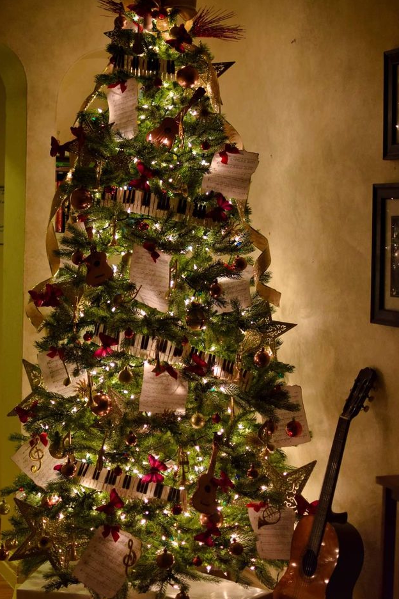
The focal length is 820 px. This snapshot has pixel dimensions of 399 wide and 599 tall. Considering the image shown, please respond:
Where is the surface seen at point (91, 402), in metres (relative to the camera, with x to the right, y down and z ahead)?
(-0.37, 0.36, 2.84)

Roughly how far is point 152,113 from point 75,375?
3.16 feet

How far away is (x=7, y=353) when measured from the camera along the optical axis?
374 centimetres

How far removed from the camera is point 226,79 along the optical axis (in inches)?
156

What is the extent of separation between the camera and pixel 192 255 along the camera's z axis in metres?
2.95

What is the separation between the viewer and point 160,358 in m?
2.84

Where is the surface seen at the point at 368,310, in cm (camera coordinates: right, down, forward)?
(61, 4, 297)

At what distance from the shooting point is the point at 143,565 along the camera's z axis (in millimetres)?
2877

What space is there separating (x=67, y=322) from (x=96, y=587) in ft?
2.95

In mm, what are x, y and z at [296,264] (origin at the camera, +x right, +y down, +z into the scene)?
(404, -145, 3440)

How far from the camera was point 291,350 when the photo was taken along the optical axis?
349 cm

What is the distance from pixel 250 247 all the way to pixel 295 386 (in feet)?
1.69

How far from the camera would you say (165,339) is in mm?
2802

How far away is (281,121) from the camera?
3531 mm

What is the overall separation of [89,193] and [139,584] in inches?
53.4

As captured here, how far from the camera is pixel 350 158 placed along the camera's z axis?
306cm

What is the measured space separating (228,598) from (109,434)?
72cm

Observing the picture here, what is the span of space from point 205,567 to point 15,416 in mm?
1166
